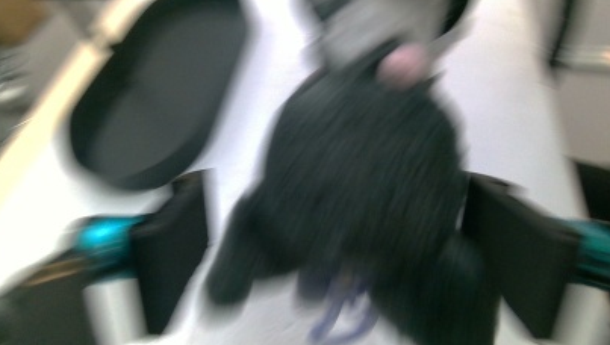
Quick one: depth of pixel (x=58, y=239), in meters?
0.292m.

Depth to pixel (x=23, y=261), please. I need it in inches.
11.3in.

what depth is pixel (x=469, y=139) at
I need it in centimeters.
28.0cm.

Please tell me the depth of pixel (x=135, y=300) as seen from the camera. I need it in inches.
2.7in.

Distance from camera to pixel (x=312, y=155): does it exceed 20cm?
No.

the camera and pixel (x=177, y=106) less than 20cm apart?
No.

